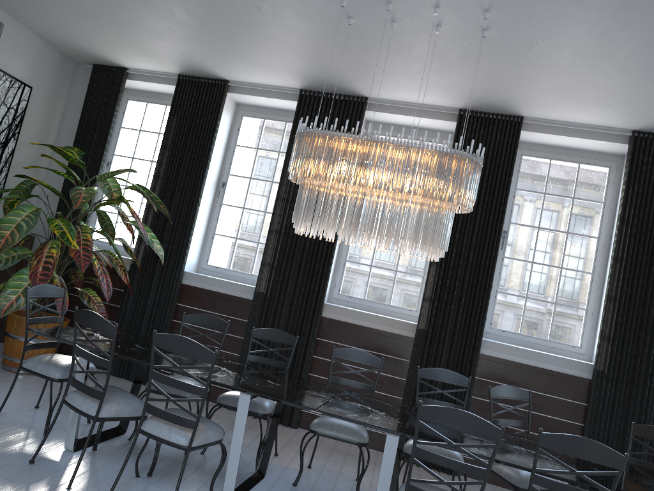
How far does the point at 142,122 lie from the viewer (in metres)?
6.78

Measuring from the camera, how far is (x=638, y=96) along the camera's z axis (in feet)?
14.3

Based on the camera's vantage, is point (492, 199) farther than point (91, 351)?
Yes

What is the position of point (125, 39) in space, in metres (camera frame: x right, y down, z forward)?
(-1.98, -1.80, 5.56)

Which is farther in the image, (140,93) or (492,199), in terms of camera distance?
(140,93)

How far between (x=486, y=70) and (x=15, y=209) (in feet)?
13.8

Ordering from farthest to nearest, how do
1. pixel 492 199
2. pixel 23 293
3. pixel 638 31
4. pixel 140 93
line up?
1. pixel 140 93
2. pixel 492 199
3. pixel 23 293
4. pixel 638 31

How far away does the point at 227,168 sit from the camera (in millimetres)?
6404

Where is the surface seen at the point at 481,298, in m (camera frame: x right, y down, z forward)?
(1.40, 0.68, 5.12)

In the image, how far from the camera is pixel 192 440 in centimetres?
306

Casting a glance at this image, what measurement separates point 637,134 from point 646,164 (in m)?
0.28

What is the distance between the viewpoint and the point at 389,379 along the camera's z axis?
17.4 feet

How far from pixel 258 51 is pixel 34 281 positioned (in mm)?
2730

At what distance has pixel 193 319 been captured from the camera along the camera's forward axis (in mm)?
4616

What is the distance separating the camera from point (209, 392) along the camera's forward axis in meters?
4.42

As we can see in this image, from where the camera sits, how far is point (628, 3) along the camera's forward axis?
322 cm

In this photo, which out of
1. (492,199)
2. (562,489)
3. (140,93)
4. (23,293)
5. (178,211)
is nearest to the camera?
(562,489)

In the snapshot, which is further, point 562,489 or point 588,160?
point 588,160

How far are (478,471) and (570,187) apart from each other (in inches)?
143

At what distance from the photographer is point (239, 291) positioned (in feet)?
19.0

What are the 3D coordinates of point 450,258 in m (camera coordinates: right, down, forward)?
(1.15, 0.33, 5.27)

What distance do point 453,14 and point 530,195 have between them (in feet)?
8.06

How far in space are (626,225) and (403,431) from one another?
10.2 ft
